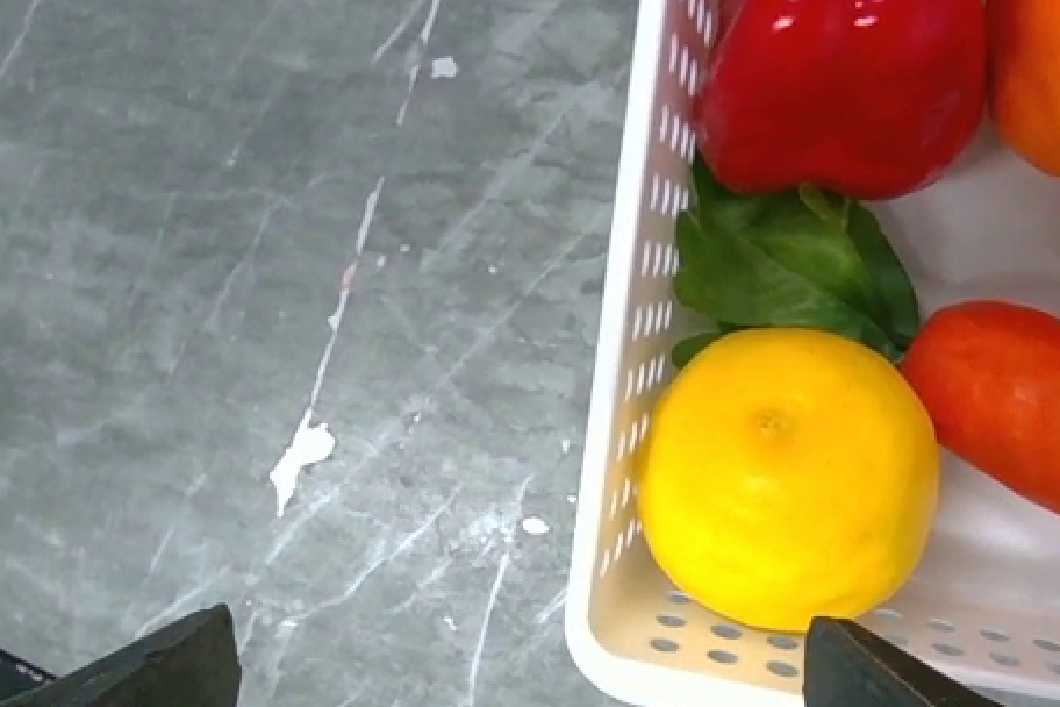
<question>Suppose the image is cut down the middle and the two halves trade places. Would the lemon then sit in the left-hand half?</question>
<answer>yes</answer>
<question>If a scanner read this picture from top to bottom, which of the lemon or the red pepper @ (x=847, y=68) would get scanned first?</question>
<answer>the red pepper</answer>
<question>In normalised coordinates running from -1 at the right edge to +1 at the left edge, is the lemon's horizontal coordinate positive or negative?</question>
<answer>negative</answer>
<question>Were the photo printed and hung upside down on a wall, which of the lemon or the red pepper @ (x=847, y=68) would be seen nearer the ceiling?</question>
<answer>the lemon</answer>
